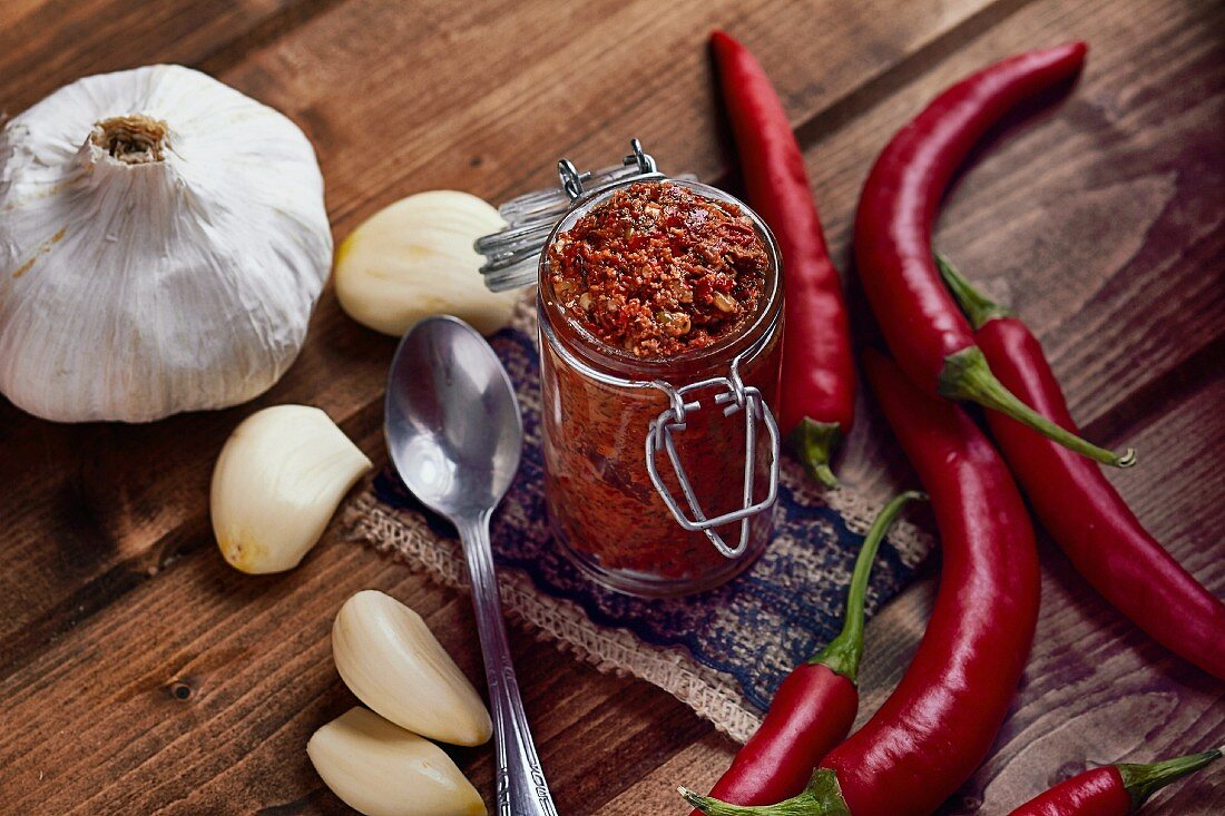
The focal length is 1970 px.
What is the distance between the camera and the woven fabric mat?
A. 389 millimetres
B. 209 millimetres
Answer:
A
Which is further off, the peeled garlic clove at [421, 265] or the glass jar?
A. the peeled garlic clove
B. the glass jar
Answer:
A
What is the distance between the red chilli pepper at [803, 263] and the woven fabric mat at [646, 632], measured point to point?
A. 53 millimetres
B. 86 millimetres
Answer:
B
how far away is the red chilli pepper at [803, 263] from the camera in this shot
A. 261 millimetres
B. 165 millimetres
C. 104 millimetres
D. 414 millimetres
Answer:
D
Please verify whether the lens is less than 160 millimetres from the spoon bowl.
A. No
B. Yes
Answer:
A
